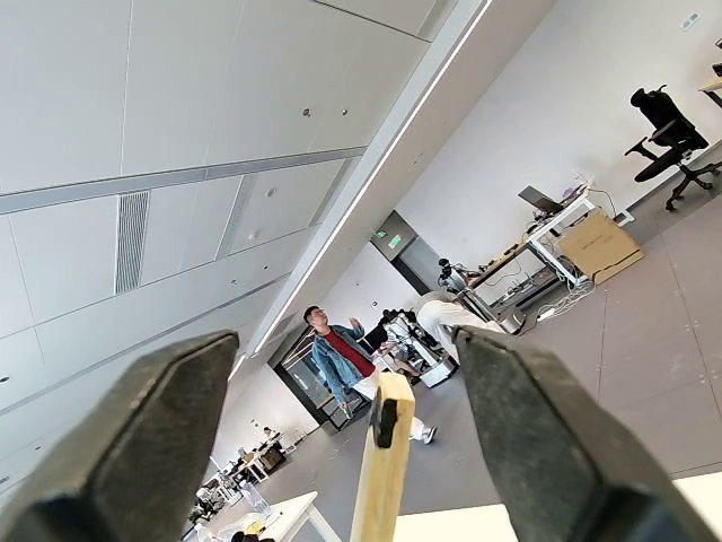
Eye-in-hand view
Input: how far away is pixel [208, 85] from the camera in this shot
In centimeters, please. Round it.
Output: approx. 174 centimeters
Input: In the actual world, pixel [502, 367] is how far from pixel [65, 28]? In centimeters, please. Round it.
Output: approx. 185 centimeters
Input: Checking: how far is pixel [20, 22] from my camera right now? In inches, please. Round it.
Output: approx. 43 inches
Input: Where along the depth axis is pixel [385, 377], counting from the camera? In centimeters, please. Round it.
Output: approx. 12 centimeters
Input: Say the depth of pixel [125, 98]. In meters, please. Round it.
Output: approx. 1.53 meters
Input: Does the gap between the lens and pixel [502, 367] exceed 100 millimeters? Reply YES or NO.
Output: NO
